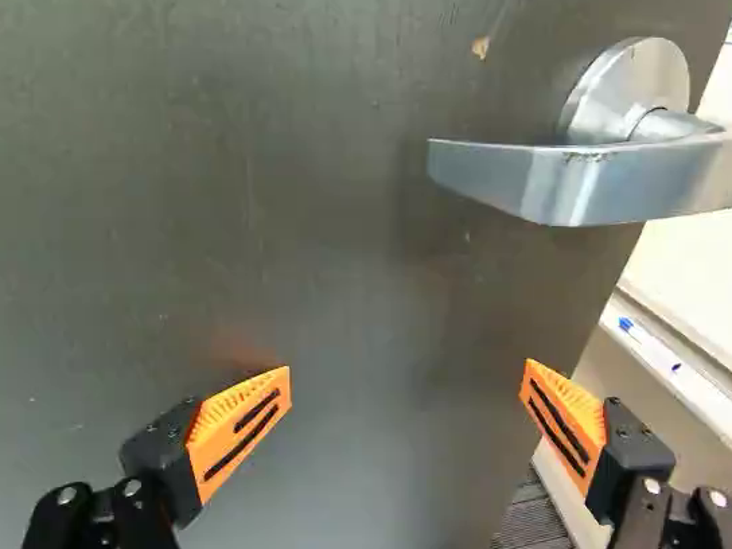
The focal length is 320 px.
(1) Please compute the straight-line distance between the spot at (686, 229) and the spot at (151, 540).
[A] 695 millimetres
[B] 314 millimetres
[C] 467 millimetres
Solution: A
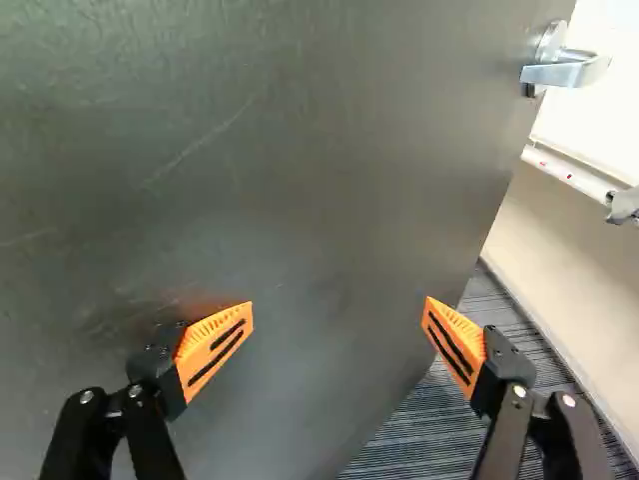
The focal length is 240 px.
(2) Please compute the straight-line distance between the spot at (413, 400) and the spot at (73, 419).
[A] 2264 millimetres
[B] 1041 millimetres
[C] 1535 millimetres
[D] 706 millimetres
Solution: B
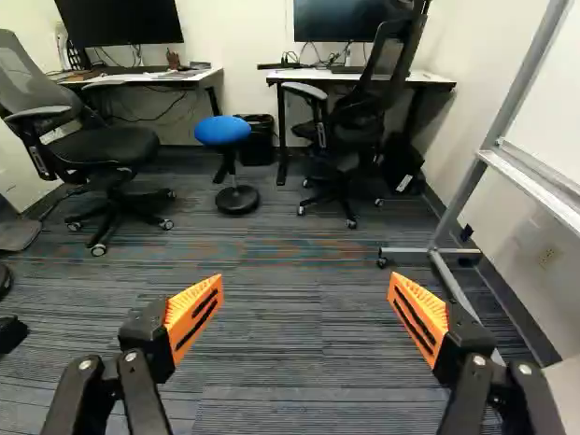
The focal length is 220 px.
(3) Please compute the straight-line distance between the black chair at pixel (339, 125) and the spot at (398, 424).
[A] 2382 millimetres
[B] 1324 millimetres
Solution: B
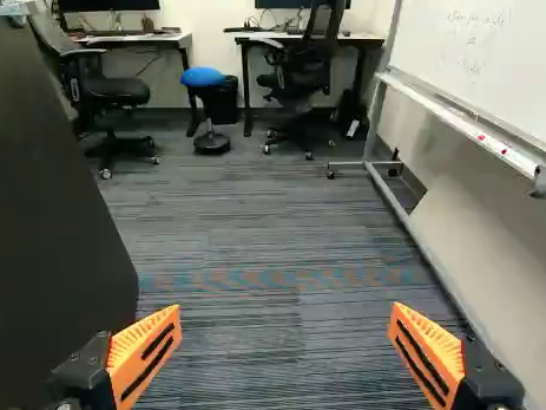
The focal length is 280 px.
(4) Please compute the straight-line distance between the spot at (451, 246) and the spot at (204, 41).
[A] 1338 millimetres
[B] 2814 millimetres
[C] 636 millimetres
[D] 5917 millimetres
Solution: B
